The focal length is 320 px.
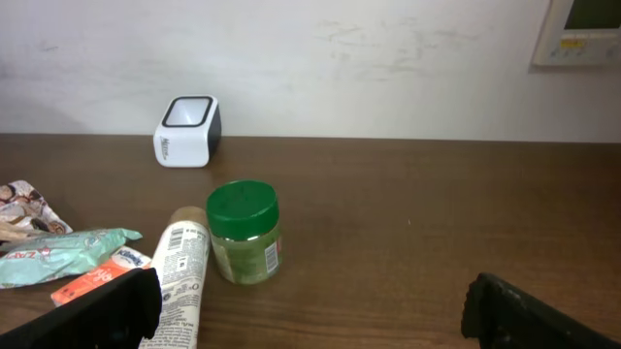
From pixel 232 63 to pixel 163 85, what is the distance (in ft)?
0.484

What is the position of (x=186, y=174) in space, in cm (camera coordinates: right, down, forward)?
(-19.6, 0.1, 51.0)

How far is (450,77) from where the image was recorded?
1.812ft

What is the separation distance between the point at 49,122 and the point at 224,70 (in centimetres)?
41.5

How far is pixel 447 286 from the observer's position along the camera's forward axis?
12.00 inches

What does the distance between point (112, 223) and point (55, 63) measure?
0.415 m

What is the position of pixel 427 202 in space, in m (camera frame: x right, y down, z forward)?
(0.164, 0.040, 0.431)

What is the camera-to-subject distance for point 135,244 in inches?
14.34

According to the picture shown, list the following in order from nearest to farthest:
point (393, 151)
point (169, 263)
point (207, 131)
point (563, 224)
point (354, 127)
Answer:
point (169, 263) → point (563, 224) → point (207, 131) → point (393, 151) → point (354, 127)

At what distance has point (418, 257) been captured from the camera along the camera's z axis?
34.1cm

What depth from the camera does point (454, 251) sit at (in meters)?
0.347

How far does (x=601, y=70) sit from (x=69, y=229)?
2.703 ft

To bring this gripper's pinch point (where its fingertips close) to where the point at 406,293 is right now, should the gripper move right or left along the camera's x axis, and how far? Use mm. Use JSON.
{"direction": "right", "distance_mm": 94}

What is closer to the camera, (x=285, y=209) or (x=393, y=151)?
(x=285, y=209)

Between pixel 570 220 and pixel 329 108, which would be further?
pixel 329 108

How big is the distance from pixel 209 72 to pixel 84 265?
40.1 cm

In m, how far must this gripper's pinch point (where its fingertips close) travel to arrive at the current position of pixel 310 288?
0.225

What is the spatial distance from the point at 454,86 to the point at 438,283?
388mm

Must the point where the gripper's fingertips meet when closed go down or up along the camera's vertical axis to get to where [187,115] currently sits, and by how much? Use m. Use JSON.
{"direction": "up", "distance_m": 0.133}

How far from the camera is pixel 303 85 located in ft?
1.912

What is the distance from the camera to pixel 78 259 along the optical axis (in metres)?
0.296

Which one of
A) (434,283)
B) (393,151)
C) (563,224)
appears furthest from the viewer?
(393,151)

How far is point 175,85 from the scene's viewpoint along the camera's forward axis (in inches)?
23.74

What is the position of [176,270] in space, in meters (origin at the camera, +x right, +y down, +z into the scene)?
(-0.114, 0.084, 0.271)

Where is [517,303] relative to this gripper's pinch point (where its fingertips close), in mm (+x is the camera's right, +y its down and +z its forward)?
(48, -5, -23)

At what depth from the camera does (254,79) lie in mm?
585

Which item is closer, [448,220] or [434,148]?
[448,220]
